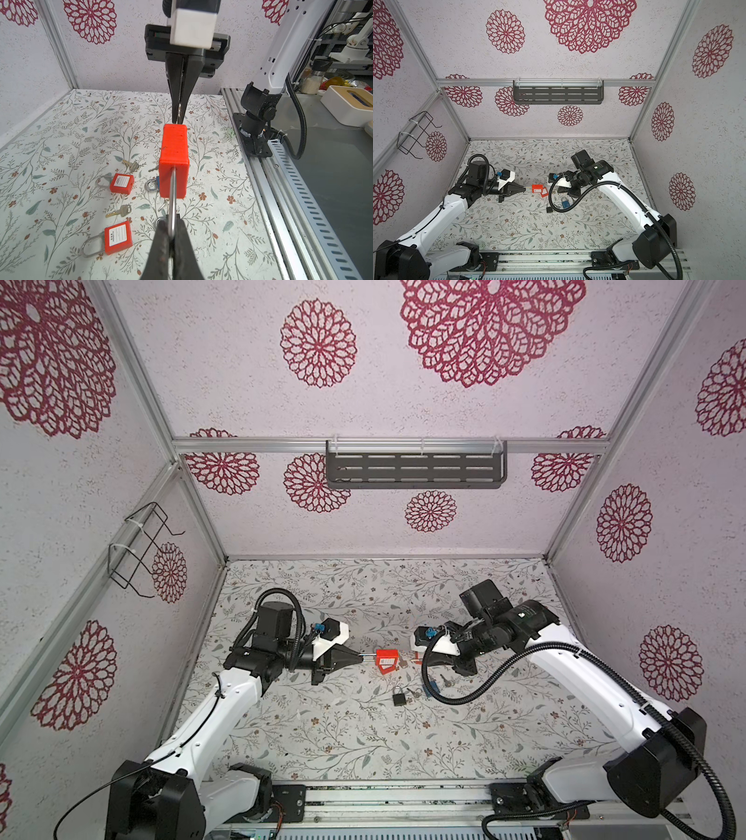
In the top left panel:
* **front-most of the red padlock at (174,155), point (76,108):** red padlock at (174,155)
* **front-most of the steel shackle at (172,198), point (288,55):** steel shackle at (172,198)
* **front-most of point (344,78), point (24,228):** point (24,228)
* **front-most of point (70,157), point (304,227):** point (304,227)
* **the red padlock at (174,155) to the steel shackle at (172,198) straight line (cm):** 2.7
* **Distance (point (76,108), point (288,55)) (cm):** 70.0
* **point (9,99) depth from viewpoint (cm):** 46.3
